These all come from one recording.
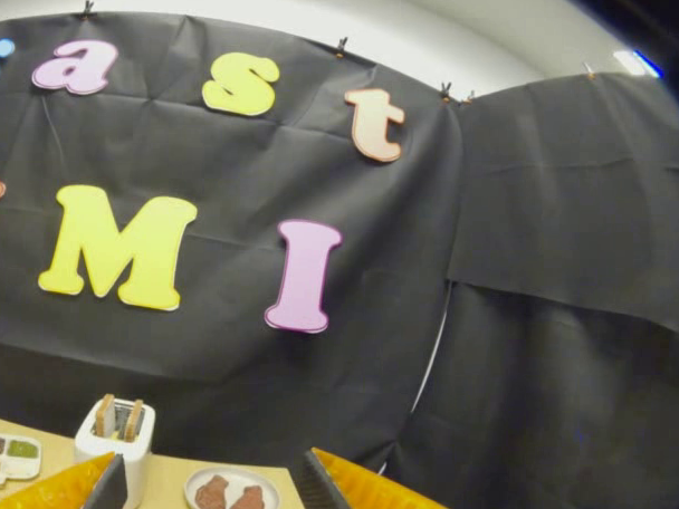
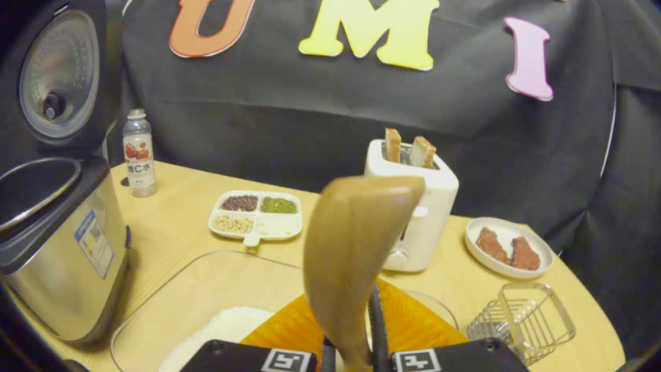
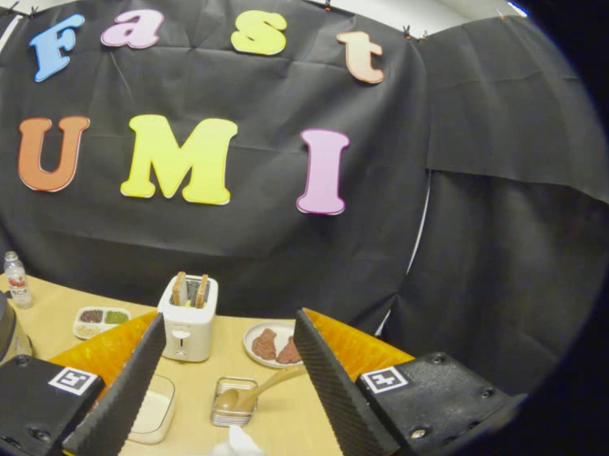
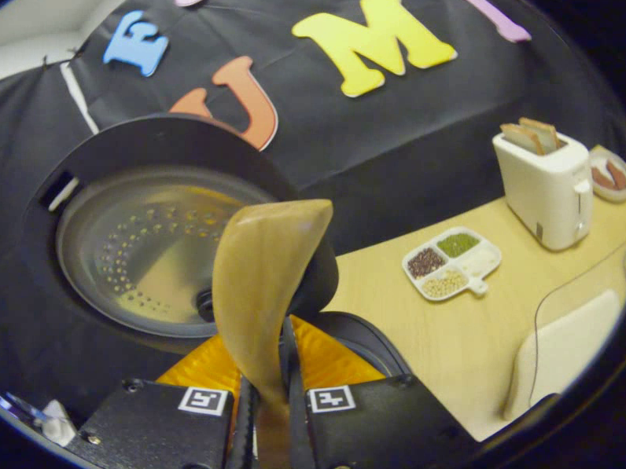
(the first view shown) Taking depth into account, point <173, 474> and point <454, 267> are 97 centimeters apart.
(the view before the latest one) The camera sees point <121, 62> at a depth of 55 centimeters.
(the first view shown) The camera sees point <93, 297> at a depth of 68 centimeters.
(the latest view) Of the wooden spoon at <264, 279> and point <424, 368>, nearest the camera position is the wooden spoon at <264, 279>.
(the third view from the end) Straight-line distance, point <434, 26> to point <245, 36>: 52 centimeters.
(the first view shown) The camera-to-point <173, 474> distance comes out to 55 centimeters.
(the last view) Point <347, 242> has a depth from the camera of 70 centimeters.
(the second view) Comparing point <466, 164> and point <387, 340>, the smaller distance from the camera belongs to point <387, 340>.
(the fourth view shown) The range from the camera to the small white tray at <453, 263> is 41 centimeters.
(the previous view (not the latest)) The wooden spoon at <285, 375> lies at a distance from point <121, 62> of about 108 centimeters.
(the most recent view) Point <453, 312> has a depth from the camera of 34 centimeters.
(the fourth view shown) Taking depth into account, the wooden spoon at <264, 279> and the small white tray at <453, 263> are 44 centimeters apart.
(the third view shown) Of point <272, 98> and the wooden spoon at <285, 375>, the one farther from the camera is point <272, 98>.
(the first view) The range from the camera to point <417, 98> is 116 centimeters.
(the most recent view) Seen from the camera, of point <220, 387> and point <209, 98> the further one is point <209, 98>.
